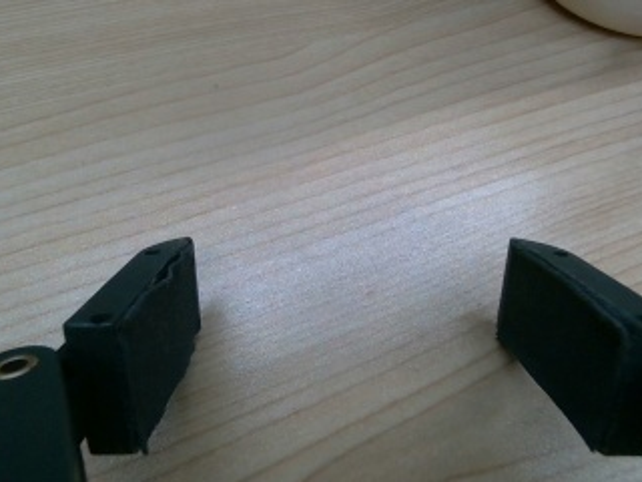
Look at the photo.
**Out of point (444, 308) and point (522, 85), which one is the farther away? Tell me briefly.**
Farther: point (522, 85)

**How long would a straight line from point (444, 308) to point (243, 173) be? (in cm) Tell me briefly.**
~6.6 cm

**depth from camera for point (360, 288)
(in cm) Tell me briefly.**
11.0 cm or so.

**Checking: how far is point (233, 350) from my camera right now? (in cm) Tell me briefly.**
Point (233, 350) sits about 10.1 cm away.

